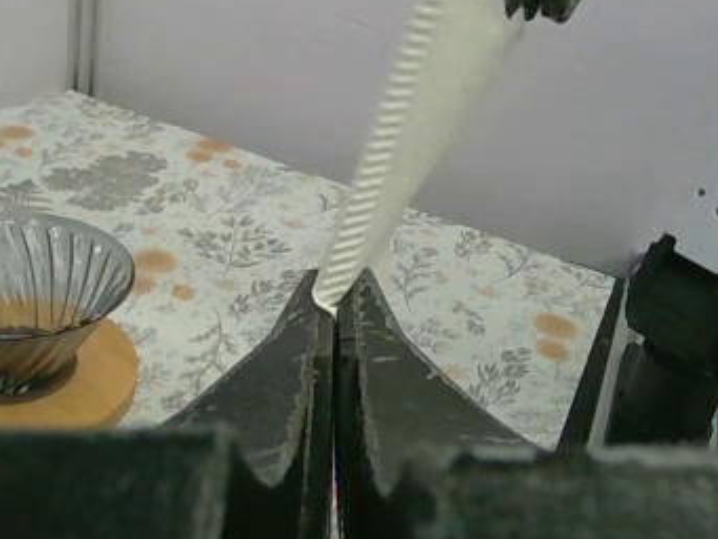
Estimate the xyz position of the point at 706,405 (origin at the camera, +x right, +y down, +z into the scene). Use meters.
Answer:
(0.237, 0.091, 0.577)

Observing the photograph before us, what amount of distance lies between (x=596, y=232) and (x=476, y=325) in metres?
0.25

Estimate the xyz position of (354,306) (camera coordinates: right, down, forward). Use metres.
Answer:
(-0.001, 0.005, 0.122)

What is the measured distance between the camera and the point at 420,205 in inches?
37.97

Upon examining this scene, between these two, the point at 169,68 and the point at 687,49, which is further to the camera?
the point at 169,68

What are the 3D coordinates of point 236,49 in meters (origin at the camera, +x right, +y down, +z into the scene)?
(-0.148, -0.266, 0.973)

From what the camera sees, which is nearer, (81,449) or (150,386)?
(81,449)

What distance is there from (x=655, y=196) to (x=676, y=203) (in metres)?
0.02

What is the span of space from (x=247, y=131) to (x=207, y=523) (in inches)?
39.22

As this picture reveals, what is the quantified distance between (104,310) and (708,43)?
2.126 ft

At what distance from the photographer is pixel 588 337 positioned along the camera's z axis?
731 millimetres

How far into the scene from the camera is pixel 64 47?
3.372 ft

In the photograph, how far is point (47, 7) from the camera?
0.97 meters

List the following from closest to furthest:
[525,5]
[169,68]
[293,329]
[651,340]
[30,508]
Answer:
[30,508] < [293,329] < [525,5] < [651,340] < [169,68]

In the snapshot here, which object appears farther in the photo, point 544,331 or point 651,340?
point 544,331

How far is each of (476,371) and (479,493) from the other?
637 millimetres

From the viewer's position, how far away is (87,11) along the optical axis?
1023mm

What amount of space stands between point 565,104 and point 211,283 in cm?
41.6

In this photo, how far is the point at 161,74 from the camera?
102.8 cm

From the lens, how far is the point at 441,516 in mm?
34

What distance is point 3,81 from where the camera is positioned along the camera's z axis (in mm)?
953

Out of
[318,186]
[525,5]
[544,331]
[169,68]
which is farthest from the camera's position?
[169,68]

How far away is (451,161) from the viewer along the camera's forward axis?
925 mm
